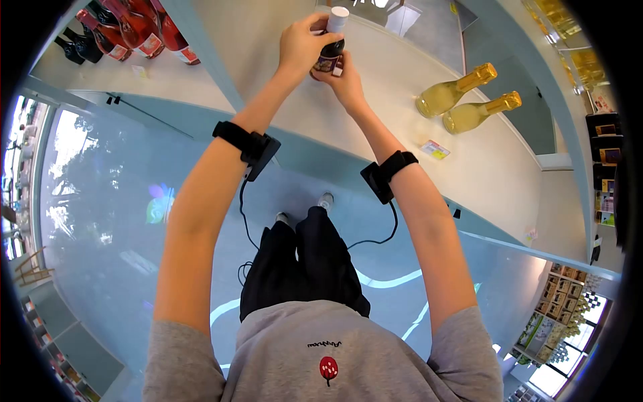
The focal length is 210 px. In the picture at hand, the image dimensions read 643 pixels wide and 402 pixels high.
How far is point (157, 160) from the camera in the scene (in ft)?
2.346

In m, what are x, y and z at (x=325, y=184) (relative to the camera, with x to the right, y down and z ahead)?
(0.059, -0.114, 1.348)

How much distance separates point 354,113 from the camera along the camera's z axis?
1.001 feet

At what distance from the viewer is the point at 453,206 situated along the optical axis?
0.540 m

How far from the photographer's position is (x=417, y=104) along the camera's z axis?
0.415 meters

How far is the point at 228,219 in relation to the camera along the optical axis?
4.463 ft

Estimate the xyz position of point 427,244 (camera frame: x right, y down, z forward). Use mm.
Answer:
(144, 55, 236)

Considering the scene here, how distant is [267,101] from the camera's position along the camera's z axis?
0.686 feet

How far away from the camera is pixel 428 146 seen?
0.406 metres

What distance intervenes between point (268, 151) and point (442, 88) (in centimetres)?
38.5

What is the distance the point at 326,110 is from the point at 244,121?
0.796ft

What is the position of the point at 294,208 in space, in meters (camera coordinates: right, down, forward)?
(-0.140, 0.040, 1.338)

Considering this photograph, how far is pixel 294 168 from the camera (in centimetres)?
129.2

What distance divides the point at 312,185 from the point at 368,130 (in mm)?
1039

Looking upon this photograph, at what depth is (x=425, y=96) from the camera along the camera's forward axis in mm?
386

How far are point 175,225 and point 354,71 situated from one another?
348 millimetres
